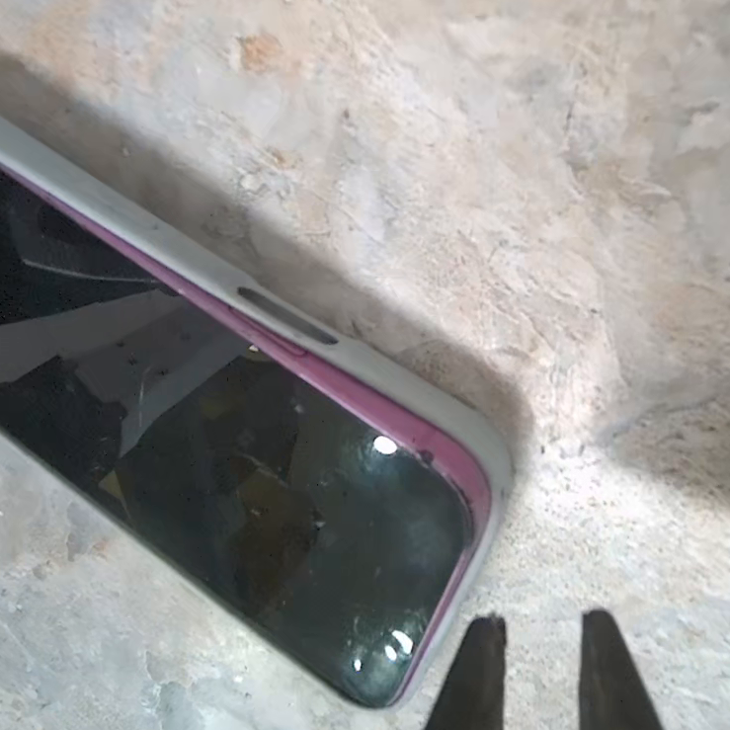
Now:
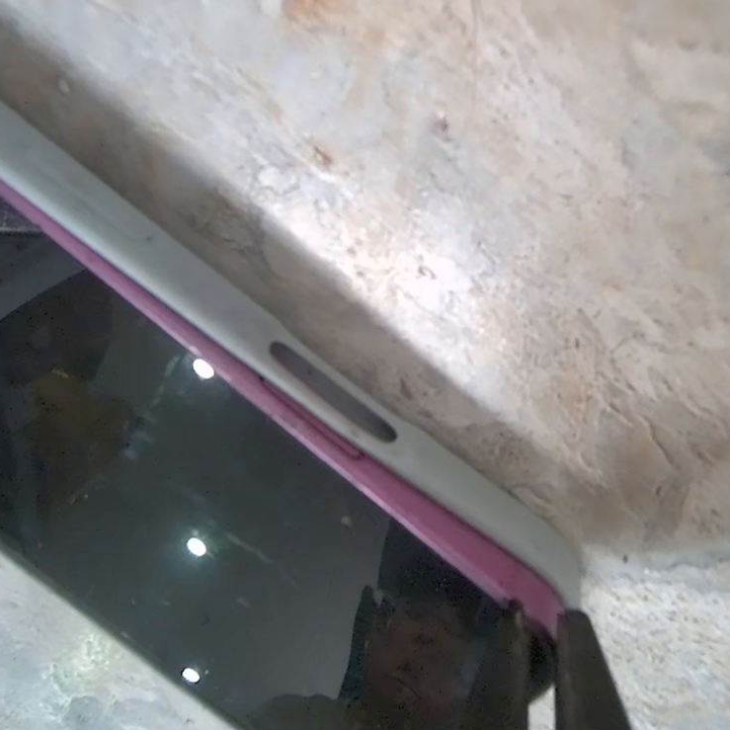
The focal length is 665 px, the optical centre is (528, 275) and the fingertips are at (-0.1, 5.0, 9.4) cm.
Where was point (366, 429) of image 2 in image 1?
[311, 336]
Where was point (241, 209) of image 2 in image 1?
[234, 211]
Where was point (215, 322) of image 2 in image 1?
[201, 276]
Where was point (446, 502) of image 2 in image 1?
[373, 383]
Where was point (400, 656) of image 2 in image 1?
[385, 554]
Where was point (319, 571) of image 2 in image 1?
[299, 468]
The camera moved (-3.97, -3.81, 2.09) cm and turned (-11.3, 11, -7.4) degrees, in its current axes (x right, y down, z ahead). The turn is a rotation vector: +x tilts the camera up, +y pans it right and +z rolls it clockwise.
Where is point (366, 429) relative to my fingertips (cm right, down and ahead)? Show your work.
Same point in image 1: (311, 336)
Lens distortion: small
With the camera's turn undone = (311, 336) rotated by (11.3, -11, 7.4) degrees = (159, 164)
Disparity in y = 164 - 429 = -265 px
Pixels from centre = 164 - 275 = -111 px
Depth = (focal length * move down - pixels from centre * move ahead) / disparity = (665 * (-3.81) - (-111) * 2.09) / (-265) = (-2533.65 - (-231.99)) / (-265) = -2301.66 / (-265) = 8.7 cm
Right of the camera = (x - centre x) * depth / focal length = (366 - 528) * 8.7 / 665 = -2.1 cm
Down from the camera = (y - centre y) * depth / focal length = (429 - 275) * 8.7 / 665 = 2.0 cm
Offset = (right, down, depth) - fingertips = (-2.1, 2.0, 8.7) - (-0.1, 5.0, 9.4) = (-2.0, -3.0, -0.7) cm
Between the fingers? no
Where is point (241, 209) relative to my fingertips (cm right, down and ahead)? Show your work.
Same point in image 1: (234, 211)
Lens distortion: small
With the camera's turn undone = (234, 211) rotated by (11.3, -11, 7.4) degrees = (67, 5)
Disparity in y = 5 - 209 = -204 px
Pixels from centre = 5 - 275 = -270 px
Depth = (focal length * move down - pixels from centre * move ahead) / disparity = (665 * (-3.81) - (-270) * 2.09) / (-204) = (-2533.65 - (-564.3)) / (-204) = -1969.35 / (-204) = 9.7 cm
Right of the camera = (x - centre x) * depth / focal length = (241 - 528) * 9.7 / 665 = -4.2 cm
Down from the camera = (y - centre y) * depth / focal length = (209 - 275) * 9.7 / 665 = -1.0 cm
Offset = (right, down, depth) - fingertips = (-4.2, -1.0, 9.7) - (-0.1, 5.0, 9.4) = (-4.1, -6.0, 0.3) cm
Between the fingers? no
